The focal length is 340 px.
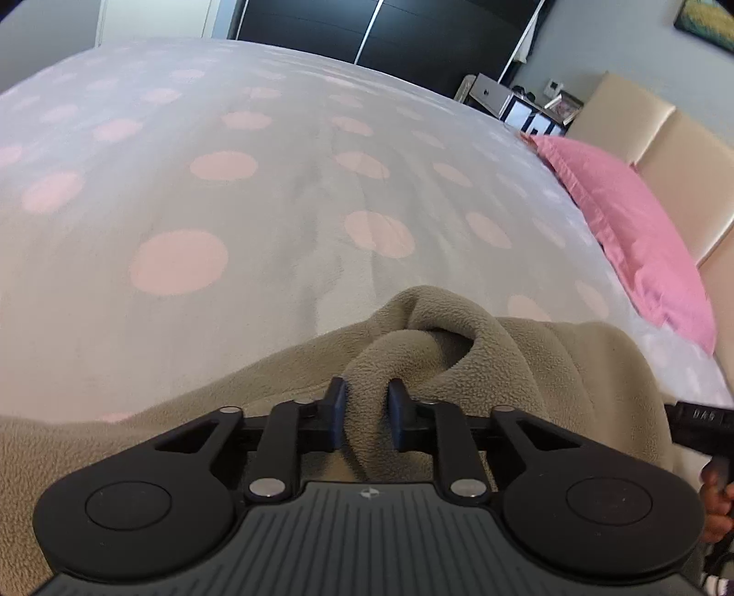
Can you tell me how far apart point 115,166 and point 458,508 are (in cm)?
39.0

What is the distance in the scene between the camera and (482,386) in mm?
143

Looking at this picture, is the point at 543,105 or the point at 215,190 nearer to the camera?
the point at 215,190

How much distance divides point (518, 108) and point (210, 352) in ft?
5.330

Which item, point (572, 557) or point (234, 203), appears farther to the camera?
point (234, 203)

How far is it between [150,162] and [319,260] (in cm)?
21.9

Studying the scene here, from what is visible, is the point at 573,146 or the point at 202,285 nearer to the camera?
the point at 202,285

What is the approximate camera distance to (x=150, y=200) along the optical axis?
0.246 m

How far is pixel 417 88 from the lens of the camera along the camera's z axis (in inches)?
39.76

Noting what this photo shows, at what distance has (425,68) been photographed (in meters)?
1.730

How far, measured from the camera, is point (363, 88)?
730 millimetres

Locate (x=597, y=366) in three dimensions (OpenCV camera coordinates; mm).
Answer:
(173, 45, 217)

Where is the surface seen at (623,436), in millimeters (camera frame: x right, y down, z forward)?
(182, 93, 184)

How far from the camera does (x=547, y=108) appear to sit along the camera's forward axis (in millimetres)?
1387

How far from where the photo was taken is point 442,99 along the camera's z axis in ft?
3.359

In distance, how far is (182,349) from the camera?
17.9cm

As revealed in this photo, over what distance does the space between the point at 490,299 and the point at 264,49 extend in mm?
1012
